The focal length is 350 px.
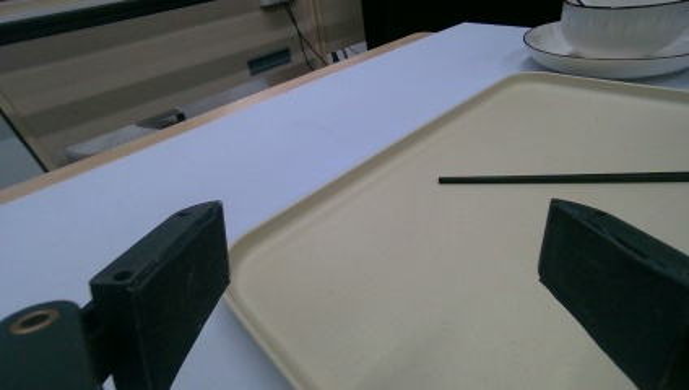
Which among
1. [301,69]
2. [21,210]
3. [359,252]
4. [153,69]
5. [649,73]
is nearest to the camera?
[359,252]

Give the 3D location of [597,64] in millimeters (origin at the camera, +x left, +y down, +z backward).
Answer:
(-242, -124, -332)

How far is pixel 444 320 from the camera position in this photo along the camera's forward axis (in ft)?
0.54

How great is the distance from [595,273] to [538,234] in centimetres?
13.5

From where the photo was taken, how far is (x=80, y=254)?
0.784 feet

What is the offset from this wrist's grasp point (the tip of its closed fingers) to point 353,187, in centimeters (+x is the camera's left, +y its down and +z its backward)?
(0.3, -1.1, -14.4)

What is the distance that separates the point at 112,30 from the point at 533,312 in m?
1.34

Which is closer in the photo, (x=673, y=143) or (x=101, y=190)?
(x=673, y=143)

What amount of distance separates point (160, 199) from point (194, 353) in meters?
0.16

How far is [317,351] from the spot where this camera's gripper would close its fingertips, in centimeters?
8.2

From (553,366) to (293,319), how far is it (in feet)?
0.38

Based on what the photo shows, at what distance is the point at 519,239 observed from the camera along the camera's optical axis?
198 mm

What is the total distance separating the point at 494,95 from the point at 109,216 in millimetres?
365

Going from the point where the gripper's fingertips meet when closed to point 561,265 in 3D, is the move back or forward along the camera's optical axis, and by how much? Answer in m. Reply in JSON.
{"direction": "back", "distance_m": 0.025}

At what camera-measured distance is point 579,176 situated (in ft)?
0.76

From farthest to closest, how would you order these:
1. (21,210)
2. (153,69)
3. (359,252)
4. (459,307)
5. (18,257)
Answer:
(153,69), (21,210), (18,257), (359,252), (459,307)

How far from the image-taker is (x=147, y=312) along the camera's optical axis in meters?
0.06

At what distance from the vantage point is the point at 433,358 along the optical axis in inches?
5.89

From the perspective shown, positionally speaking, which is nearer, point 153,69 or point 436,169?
point 436,169

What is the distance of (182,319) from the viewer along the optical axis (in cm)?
7.1

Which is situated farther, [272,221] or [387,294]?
[272,221]

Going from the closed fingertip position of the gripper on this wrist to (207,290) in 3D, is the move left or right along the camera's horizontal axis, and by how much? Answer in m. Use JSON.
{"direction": "left", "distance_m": 0.042}

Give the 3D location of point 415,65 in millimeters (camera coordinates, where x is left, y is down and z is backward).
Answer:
(-98, -174, -474)

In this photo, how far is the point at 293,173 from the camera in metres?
0.29

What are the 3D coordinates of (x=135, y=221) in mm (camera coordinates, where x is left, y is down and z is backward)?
(155, 21, -262)

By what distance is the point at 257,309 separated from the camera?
0.595 ft

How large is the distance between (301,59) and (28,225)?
1360 millimetres
